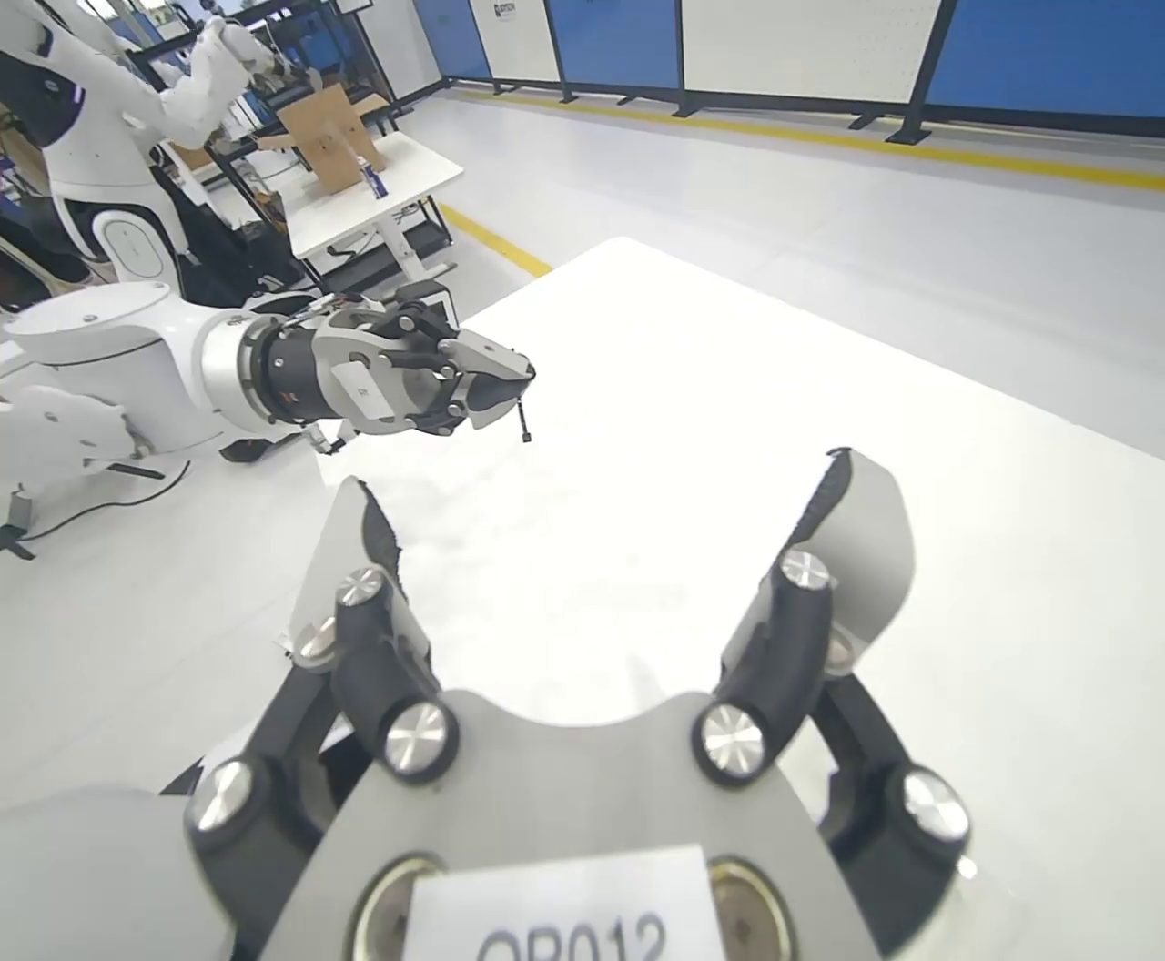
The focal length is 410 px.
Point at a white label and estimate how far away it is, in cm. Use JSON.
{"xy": [353, 375], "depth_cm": 24.2}
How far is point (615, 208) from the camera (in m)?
2.08
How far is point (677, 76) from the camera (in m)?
2.48
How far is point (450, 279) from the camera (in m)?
2.15
